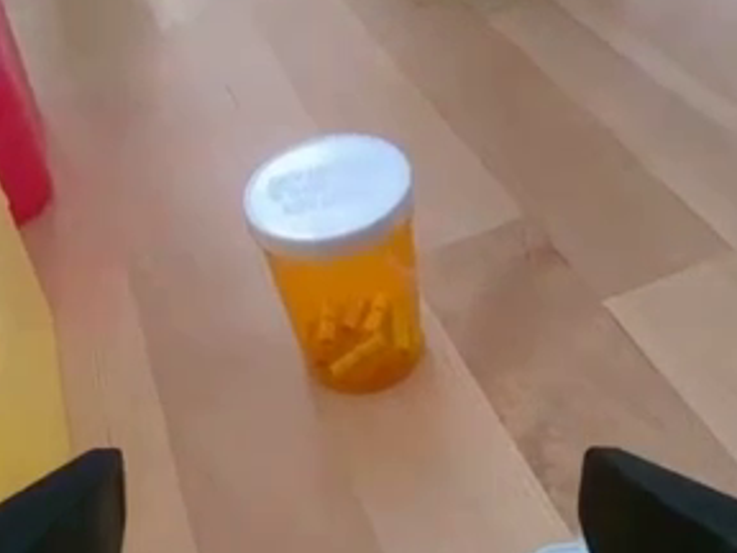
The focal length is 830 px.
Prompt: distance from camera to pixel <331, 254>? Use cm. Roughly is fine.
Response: The camera is 21 cm from pixel <331, 254>.

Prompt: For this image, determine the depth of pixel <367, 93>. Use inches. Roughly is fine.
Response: The camera is 15 in from pixel <367, 93>.

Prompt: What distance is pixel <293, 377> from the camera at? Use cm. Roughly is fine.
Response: It's 26 cm away.

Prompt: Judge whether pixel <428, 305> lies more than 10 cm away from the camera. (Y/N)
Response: Y

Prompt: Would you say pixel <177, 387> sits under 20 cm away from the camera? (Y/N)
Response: N

